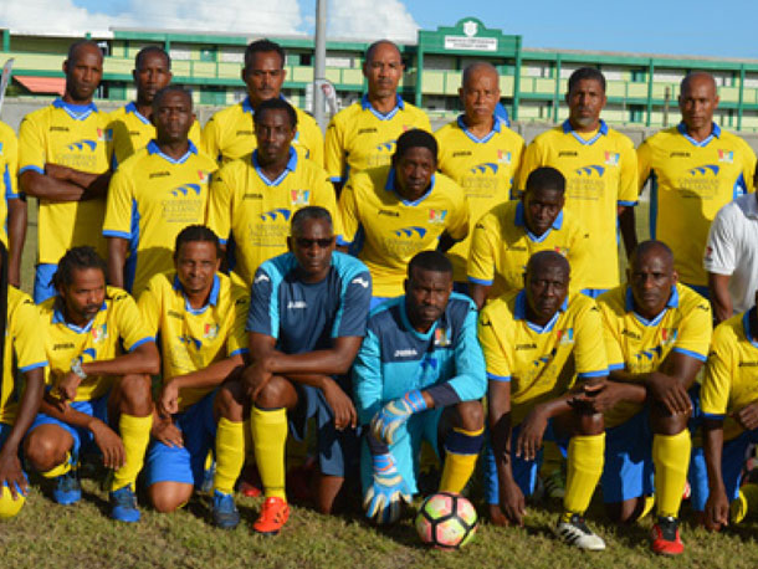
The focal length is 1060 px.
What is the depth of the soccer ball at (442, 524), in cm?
470.7
